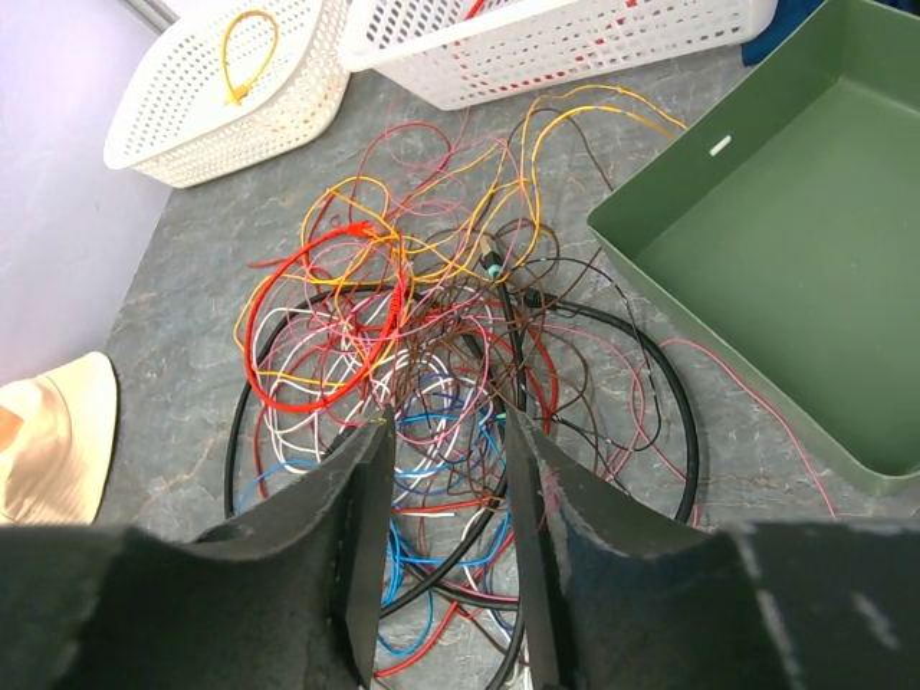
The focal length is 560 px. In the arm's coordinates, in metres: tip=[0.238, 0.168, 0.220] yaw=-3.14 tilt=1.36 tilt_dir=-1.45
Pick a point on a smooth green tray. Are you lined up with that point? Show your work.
Smooth green tray: pixel (774, 243)
Spot straight below the gripper: (640, 528)
Error right in the image ≈ 0.102 m
Error up in the image ≈ 0.153 m
Image right, in the arm's axes = (cos(yaw), sin(yaw)) = (cos(-3.14), sin(-3.14)) = (-1.000, -0.002)
Image up, in the arm's axes = (-sin(yaw), cos(yaw)) = (0.002, -1.000)
Move = error right × image right + error up × image up = 0.102 × (-1.000, -0.002) + 0.153 × (0.002, -1.000) = (-0.102, -0.153) m
New position = tip + move = (0.238, 0.168) + (-0.102, -0.153) = (0.136, 0.015) m
Length of the move = √((-0.102)² + (-0.153)²) = 0.184 m
Lined up (within 0.02 m)? 0.184 ≥ 0.02, so no
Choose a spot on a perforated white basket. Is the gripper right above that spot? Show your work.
Perforated white basket: pixel (519, 46)
Spot straight below the gripper: (640, 528)
Error right in the image ≈ -0.018 m
Error up in the image ≈ 0.327 m
Image right, in the arm's axes = (cos(yaw), sin(yaw)) = (cos(-3.14), sin(-3.14)) = (-1.000, -0.002)
Image up, in the arm's axes = (-sin(yaw), cos(yaw)) = (0.002, -1.000)
Move = error right × image right + error up × image up = -0.018 × (-1.000, -0.002) + 0.327 × (0.002, -1.000) = (0.019, -0.327) m
New position = tip + move = (0.238, 0.168) + (0.019, -0.327) = (0.257, -0.159) m
Length of the move = √(0.019² + (-0.327)²) = 0.328 m
Lined up (within 0.02 m)? 0.328 ≥ 0.02, so no
